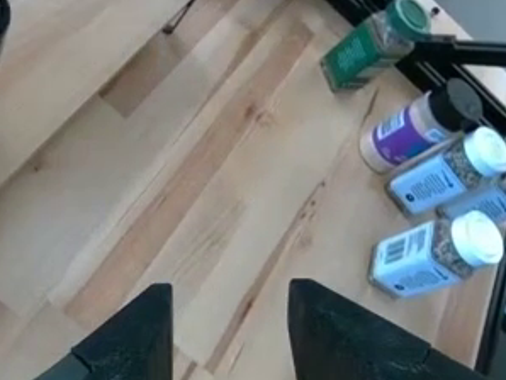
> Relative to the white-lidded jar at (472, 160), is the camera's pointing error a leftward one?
Yes.
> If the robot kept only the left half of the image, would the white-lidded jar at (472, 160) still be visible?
No.
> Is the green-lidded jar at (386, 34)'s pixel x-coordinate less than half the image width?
No.
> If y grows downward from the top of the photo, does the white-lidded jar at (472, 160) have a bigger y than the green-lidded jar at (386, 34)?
Yes.
